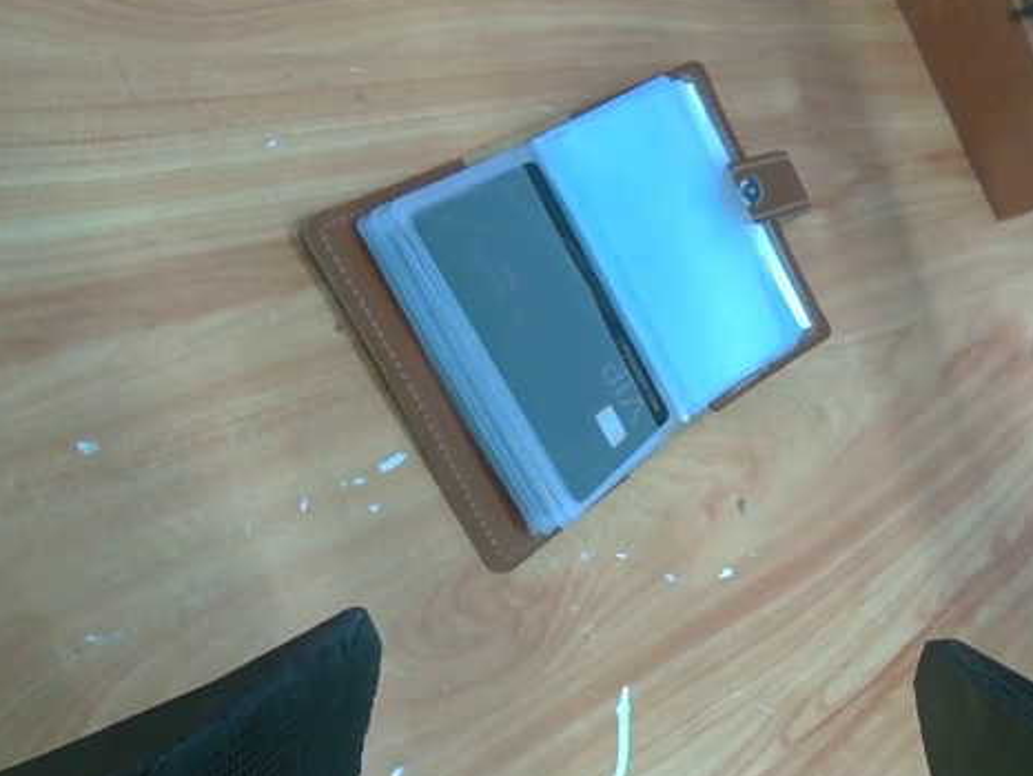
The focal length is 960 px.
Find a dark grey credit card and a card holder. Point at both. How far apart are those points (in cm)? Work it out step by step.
Dark grey credit card: at (499, 242), depth ≈ 25.8 cm
Card holder: at (768, 182), depth ≈ 31.7 cm
Offset across the image ≈ 8.8 cm
Depth offset = 31.7 - 25.8 = 5.9 cm
Straight-line distance = sqrt(offset across the image^2 + depth offset^2) = sqrt(8.8^2 + 5.9^2) = 10.6 cm
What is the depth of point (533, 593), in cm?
27.2
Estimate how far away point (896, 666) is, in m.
0.388
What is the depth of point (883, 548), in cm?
39.2
